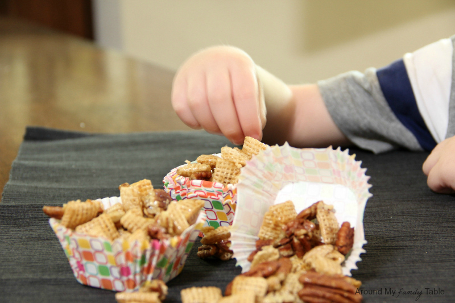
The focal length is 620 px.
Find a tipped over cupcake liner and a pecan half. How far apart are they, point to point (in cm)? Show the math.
Tipped over cupcake liner: pixel (301, 190), depth ≈ 34.3 cm
Pecan half: pixel (344, 238), depth ≈ 30.0 cm
Difference across the image ≈ 2.6 cm
Depth difference = 34.3 − 30.0 = 4.3 cm
Distance = √(difference across the image² + depth difference²) = √(2.6² + 4.3²) = 5.0 cm
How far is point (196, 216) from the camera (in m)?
0.311
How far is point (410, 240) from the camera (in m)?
0.344
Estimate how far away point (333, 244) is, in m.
0.310
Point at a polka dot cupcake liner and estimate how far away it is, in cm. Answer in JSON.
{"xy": [124, 256], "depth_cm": 28.6}
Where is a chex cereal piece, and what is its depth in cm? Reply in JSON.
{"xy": [99, 227], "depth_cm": 29.9}
